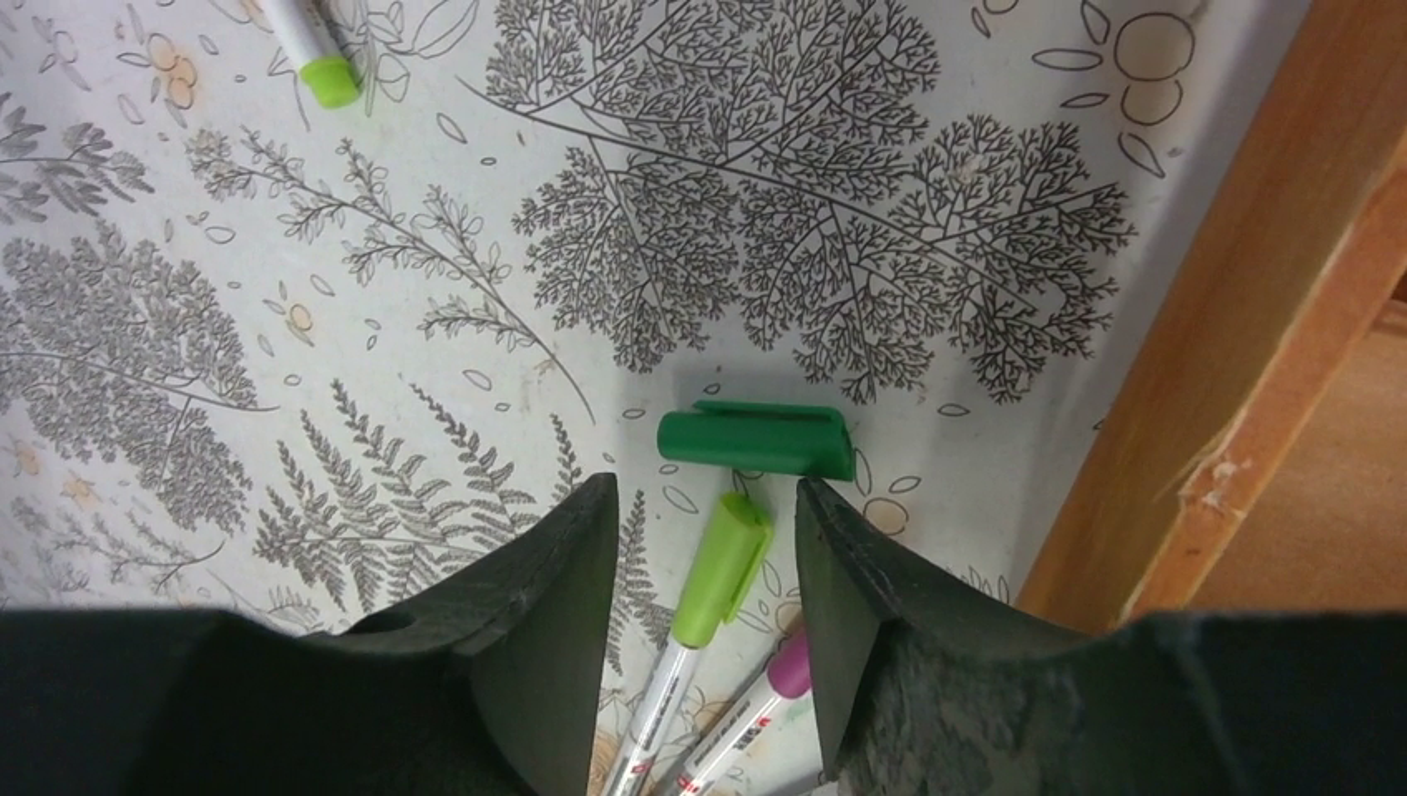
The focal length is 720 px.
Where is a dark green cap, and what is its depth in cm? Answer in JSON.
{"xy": [754, 440], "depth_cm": 14.9}
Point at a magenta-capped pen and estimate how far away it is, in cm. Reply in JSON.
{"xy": [780, 667], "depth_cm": 16.9}
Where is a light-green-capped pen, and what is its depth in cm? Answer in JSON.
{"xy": [717, 572], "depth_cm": 16.3}
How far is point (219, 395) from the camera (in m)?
0.222
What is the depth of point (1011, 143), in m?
0.122
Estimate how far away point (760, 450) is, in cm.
14.9
